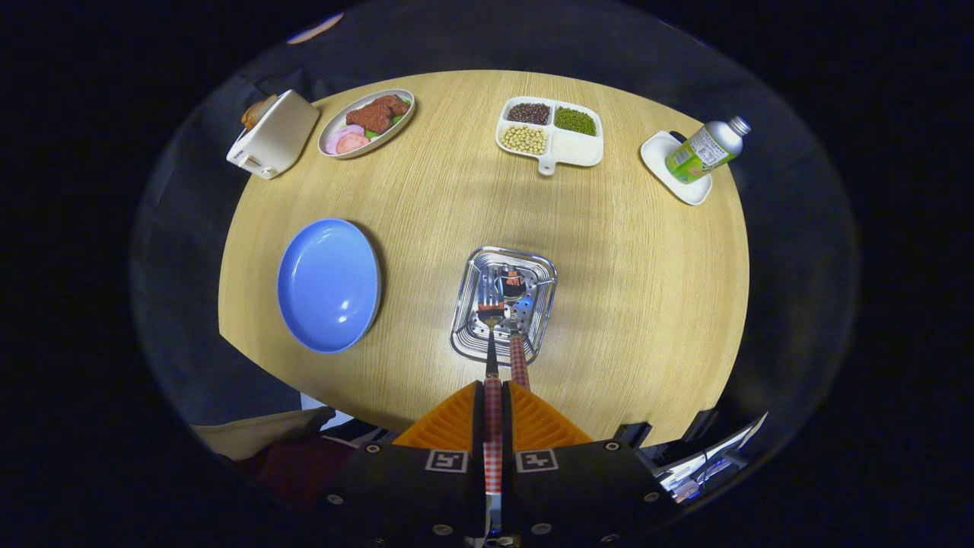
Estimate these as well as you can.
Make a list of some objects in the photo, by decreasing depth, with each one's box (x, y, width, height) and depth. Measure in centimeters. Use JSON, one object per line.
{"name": "blue oval plate", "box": [278, 218, 102, 135], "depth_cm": 29.6}
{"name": "brown fried meat", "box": [345, 101, 48, 33], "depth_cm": 28.7}
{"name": "white divided plate", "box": [495, 96, 108, 80], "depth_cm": 27.3}
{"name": "white divided plate", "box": [640, 131, 72, 75], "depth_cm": 26.7}

